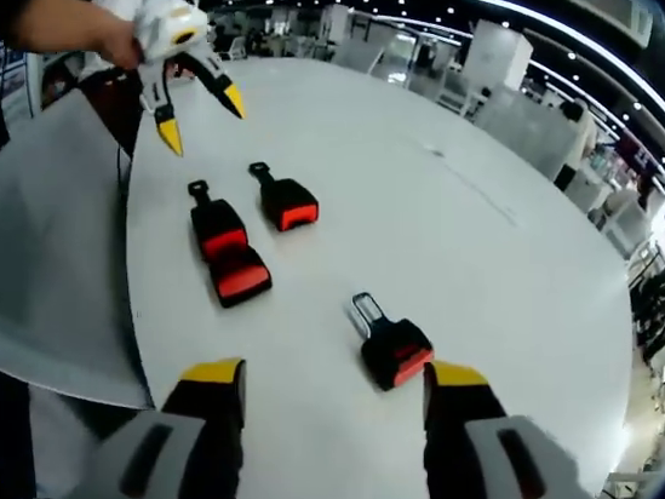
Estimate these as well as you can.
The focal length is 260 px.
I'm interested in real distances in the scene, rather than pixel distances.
how far is it the spot at [314, 128] to the spot at [350, 338] Answer: 45.9 cm.
How much distance separates the camera from the spot at [463, 79]? Answer: 322.1 cm.
From this vantage point, how far off is the spot at [280, 300]? Answer: 23.2 cm.
How far does the camera sit from the spot at [350, 338]? Answer: 21.9 cm.
How much distance separates the camera from the spot at [330, 346]? Answer: 21.0 cm.
I need to know which is nearer the camera, the spot at [337, 447] or the spot at [314, 128]. Answer: The spot at [337, 447].
